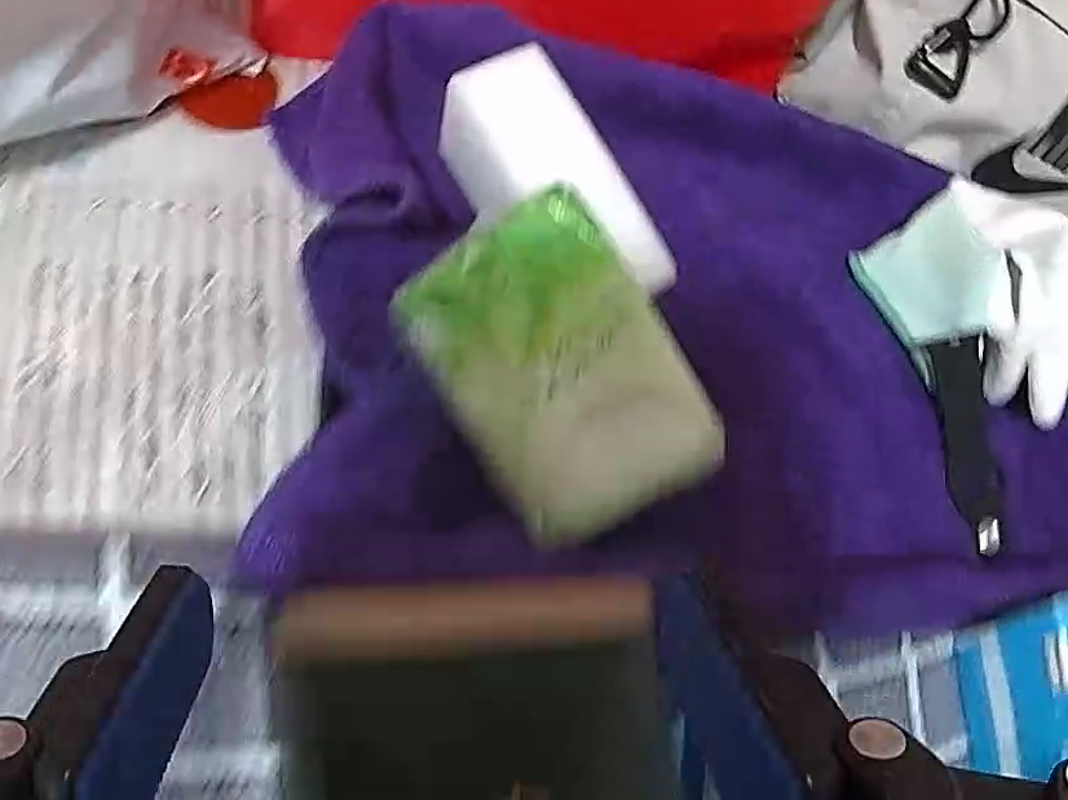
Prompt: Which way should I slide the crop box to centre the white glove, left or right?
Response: right

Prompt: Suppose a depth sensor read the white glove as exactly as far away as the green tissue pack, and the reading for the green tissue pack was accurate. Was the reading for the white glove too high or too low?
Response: too low

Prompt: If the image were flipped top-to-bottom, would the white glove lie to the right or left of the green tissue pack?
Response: right

